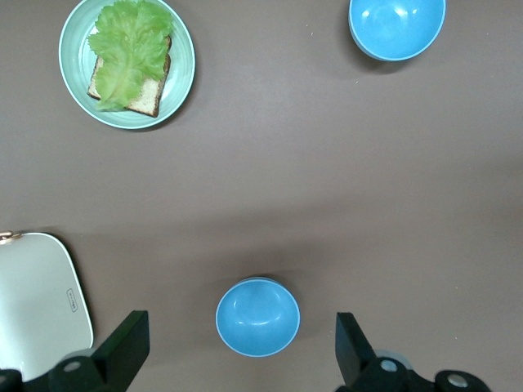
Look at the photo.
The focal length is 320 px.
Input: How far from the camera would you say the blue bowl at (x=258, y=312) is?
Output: about 54.3 centimeters
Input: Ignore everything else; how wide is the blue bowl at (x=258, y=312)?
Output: about 13.5 centimeters
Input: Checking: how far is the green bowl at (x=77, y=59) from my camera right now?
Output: about 47.3 centimeters
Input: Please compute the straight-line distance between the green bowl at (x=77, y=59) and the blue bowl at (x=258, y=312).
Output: about 49.4 centimeters
